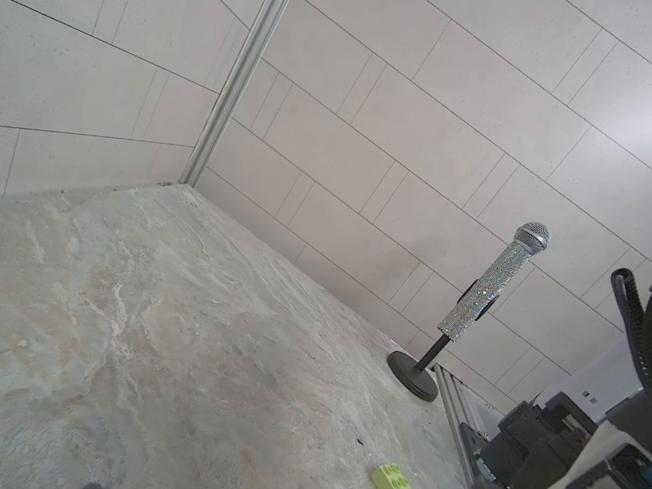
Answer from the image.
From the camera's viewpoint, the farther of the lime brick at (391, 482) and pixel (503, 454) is pixel (503, 454).
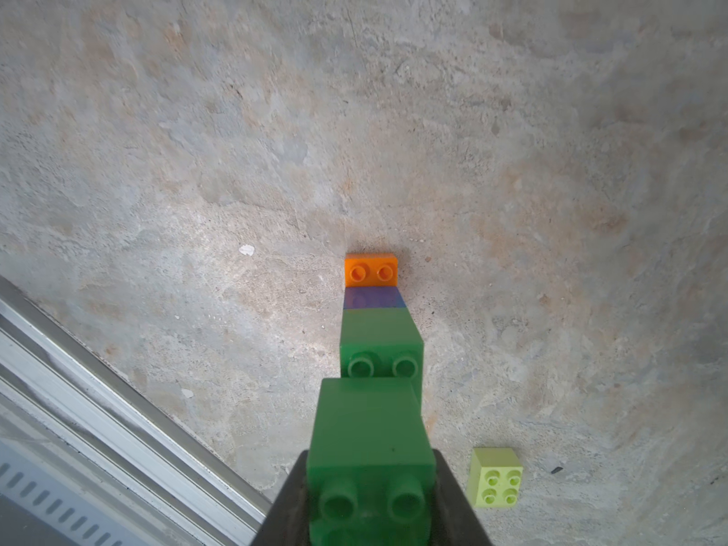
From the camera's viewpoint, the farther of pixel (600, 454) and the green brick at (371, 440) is pixel (600, 454).
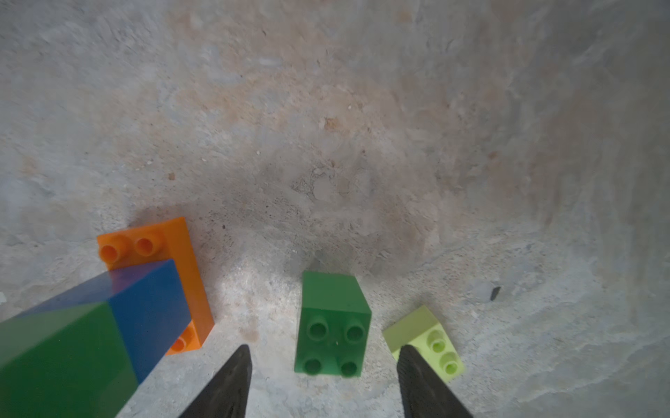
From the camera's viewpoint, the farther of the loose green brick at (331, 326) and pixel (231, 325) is pixel (231, 325).
